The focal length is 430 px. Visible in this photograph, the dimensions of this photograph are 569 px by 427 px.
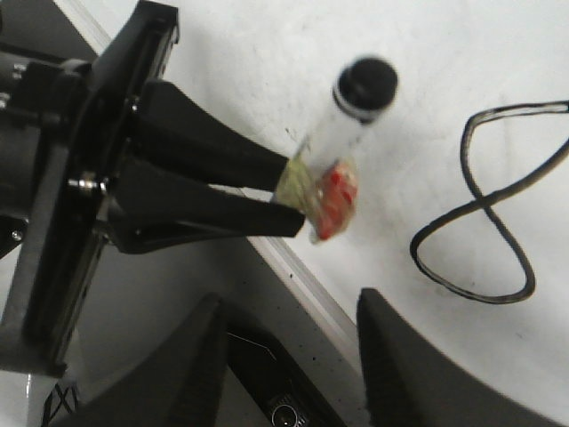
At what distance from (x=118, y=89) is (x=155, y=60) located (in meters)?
0.028

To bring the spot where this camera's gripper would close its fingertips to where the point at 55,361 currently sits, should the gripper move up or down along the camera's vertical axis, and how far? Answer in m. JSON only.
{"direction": "down", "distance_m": 0.022}

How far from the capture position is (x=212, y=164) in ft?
0.575

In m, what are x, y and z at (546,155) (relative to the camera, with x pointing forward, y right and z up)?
(0.158, 0.093, 0.018)

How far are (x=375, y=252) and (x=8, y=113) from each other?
0.164 meters

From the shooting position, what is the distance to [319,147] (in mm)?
150

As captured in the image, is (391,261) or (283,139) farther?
(283,139)

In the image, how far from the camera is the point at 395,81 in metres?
0.120

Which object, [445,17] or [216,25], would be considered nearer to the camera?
[445,17]

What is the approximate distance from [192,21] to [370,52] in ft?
0.435

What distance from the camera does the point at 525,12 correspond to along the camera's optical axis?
0.151 metres

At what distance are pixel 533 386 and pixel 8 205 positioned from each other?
0.212m

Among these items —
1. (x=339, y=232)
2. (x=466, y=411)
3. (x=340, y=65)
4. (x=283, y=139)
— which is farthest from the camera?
(x=283, y=139)

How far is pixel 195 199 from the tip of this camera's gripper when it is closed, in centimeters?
6.3

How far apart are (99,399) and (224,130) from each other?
118 mm

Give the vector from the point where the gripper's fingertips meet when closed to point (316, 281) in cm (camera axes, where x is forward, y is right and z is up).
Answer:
(13.6, 1.6, -1.3)

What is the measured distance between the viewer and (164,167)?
7.15 inches

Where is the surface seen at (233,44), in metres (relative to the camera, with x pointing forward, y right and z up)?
(0.252, -0.032, 0.093)

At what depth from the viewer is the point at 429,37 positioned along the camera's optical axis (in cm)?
17.5

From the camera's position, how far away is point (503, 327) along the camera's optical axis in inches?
7.28

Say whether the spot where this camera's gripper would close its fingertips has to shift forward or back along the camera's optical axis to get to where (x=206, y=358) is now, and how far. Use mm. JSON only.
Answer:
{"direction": "back", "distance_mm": 28}

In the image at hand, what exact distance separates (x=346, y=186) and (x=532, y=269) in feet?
0.270

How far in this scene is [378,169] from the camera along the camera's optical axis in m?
0.207

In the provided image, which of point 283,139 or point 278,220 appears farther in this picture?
point 283,139

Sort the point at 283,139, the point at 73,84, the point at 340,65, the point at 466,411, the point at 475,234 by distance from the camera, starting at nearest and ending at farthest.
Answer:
the point at 466,411
the point at 73,84
the point at 475,234
the point at 340,65
the point at 283,139

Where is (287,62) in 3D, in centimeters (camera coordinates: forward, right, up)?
(22.8, 0.0, 7.4)

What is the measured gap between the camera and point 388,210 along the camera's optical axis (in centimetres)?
20.8
